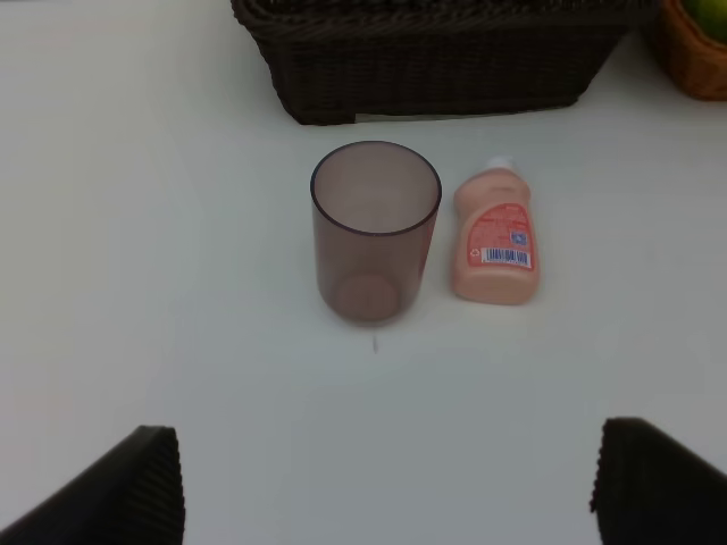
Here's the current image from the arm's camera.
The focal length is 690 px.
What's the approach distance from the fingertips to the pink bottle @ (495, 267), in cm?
28.2 centimetres.
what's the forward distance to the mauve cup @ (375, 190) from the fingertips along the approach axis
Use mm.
262 millimetres.
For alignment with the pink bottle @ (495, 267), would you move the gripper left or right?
Right.
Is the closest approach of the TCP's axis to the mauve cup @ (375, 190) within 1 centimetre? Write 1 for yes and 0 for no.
0
